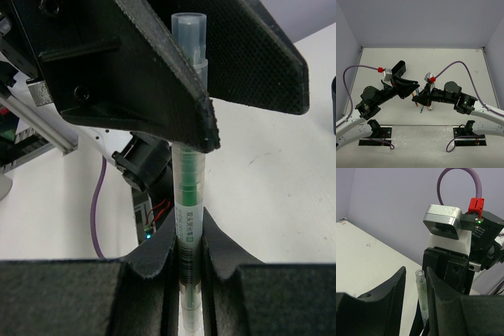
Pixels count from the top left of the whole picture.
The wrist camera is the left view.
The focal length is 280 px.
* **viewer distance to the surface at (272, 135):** 51.0cm
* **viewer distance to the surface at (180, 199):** 9.3cm
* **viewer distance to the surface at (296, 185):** 43.6cm
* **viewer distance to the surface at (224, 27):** 7.1cm
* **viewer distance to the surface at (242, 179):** 49.0cm
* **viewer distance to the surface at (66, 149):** 77.4cm
